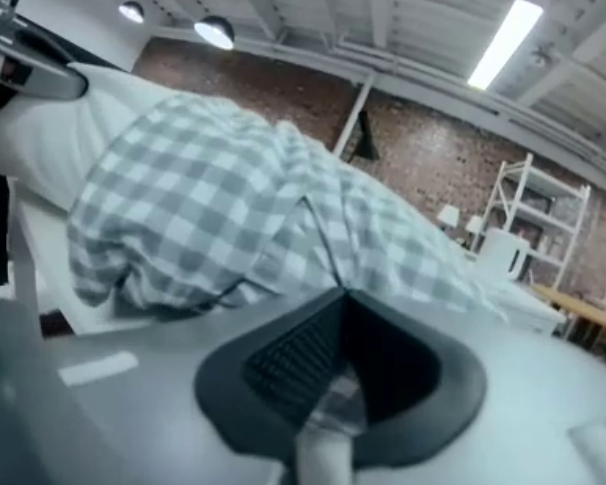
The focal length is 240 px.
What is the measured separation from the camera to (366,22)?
1981 millimetres

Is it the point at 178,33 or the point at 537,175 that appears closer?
the point at 537,175

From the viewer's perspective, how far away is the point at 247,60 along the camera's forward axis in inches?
126.88

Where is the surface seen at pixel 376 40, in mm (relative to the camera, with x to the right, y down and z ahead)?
(772, -2285, 1967)

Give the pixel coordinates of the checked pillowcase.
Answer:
(219, 209)

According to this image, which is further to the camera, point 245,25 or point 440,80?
point 245,25

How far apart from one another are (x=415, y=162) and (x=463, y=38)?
5.274ft

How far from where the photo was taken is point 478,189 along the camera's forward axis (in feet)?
7.931

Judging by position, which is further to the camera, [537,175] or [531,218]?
[531,218]

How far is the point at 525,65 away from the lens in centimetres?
133.4

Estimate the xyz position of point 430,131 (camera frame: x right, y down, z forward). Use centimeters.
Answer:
(162.2, -136.9, 248.8)

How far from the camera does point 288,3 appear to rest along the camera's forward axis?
7.263 feet

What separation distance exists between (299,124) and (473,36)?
8.196 ft

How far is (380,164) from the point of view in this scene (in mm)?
2792

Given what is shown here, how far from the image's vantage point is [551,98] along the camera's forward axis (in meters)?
1.478

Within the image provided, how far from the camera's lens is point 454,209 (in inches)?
77.77

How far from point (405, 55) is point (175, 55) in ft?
15.119

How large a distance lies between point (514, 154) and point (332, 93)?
2672 millimetres
